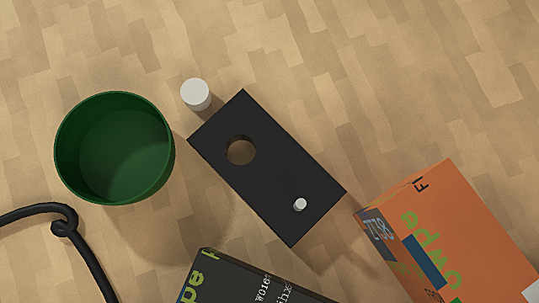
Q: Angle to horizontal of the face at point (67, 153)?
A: 84°
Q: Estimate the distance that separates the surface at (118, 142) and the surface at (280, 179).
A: 10.5 cm
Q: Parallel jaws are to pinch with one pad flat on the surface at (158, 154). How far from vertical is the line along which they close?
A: 0°
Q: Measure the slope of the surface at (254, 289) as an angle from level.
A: 0°
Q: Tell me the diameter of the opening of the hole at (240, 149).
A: 1.9 cm
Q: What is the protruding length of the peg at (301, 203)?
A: 2.0 cm
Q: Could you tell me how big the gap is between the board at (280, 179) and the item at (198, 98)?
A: 1.1 cm
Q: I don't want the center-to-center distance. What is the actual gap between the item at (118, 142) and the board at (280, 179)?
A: 0.7 cm
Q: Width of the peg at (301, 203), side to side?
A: 0.6 cm
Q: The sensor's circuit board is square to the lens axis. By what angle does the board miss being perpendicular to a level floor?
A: 78°
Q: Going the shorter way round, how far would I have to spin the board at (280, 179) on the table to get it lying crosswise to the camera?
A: 46°
